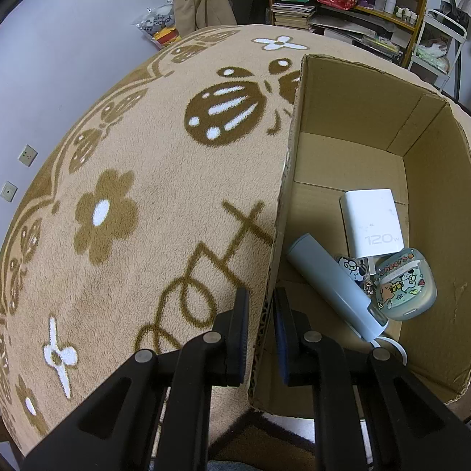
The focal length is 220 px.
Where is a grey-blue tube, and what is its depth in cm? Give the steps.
Position in the image: (331, 283)
Edge pixels: (324, 300), (350, 276)
Apparent size = sqrt((350 - 324)^2 + (300 - 276)^2) = 35 px
True size ≈ 2.8 cm
Distance from the camera = focal length * true size / apparent size = 220 * 2.8 / 35 = 17.6 cm
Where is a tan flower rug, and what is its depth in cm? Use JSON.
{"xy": [117, 217], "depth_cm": 21.9}
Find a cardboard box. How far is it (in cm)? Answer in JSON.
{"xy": [440, 225], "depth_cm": 14.6}
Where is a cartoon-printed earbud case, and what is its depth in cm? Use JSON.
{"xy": [403, 286], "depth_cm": 14.4}
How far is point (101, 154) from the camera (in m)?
0.255
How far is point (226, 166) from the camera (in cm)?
22.7
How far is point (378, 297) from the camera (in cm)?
16.2
